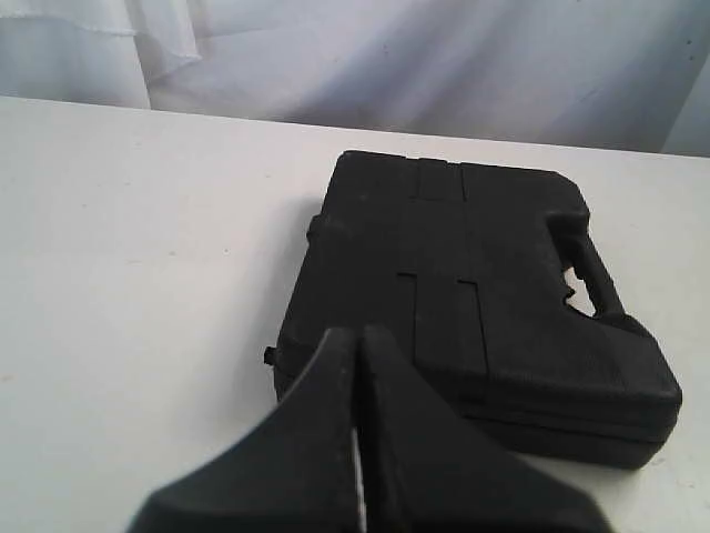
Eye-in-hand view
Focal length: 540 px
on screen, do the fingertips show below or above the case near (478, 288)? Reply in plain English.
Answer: In the photo, the fingertips are below the case near (478, 288).
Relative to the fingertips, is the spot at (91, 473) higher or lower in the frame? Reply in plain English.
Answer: The spot at (91, 473) is lower in the frame.
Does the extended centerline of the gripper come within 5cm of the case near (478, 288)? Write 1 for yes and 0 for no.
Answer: 0
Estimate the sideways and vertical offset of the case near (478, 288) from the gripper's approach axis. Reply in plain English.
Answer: Move the gripper 7.6cm to the right and 7.3cm down.
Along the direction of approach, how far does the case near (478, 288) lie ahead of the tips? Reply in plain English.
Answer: Still 20.6cm.
